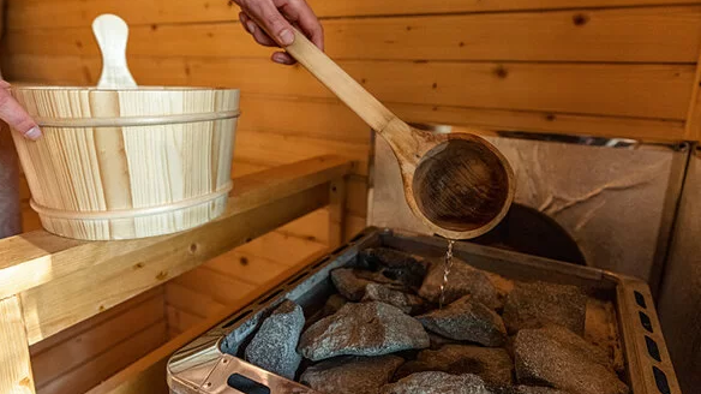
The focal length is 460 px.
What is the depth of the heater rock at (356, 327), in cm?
67.5
